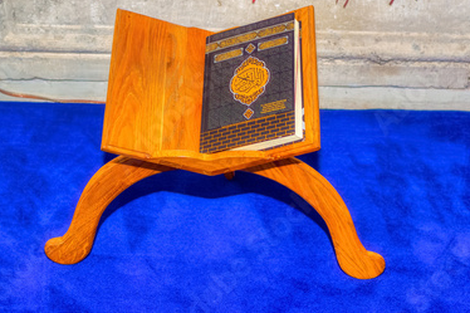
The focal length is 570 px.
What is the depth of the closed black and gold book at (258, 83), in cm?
155.1
